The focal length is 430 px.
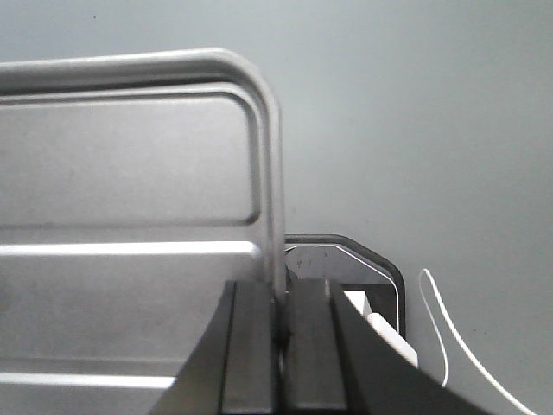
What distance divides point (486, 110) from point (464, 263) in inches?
12.42

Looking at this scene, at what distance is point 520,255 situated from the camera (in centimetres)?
96.4

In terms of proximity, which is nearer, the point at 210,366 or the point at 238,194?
the point at 210,366

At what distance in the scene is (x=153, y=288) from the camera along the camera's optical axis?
0.410 feet

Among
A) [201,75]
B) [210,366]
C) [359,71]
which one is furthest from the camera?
[359,71]

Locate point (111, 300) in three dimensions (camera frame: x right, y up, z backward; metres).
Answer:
(-0.049, -0.032, -0.127)

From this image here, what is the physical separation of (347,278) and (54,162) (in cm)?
102.5

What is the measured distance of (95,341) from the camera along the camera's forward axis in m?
0.131

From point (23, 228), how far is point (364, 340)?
4.03 inches

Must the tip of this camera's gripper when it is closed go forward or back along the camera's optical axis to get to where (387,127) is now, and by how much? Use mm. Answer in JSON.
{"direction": "forward", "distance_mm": 772}

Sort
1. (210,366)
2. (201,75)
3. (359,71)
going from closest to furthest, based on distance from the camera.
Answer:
(210,366) < (201,75) < (359,71)

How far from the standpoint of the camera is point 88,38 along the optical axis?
1.323 meters

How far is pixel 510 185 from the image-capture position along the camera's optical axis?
92.1 cm

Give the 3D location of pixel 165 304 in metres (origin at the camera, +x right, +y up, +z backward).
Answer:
(-0.033, -0.033, -0.125)

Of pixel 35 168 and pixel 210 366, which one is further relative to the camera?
pixel 35 168

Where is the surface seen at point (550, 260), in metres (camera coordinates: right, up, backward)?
(0.678, -0.167, -1.064)

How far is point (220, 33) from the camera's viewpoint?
1.214 metres

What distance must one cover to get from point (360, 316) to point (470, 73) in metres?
0.944

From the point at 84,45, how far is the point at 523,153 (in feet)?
4.116

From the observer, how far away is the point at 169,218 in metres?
0.122

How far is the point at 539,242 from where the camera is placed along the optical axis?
1.044 meters

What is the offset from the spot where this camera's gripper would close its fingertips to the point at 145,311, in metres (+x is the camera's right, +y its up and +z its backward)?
(-0.039, -0.005, -0.006)

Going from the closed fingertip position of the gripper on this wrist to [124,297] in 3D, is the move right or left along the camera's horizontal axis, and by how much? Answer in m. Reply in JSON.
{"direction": "left", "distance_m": 0.045}

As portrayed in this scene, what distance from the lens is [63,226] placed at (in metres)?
0.125

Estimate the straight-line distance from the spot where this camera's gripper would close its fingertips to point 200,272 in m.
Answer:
0.024

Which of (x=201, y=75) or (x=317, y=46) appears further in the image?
(x=317, y=46)

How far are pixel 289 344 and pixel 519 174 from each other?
1017mm
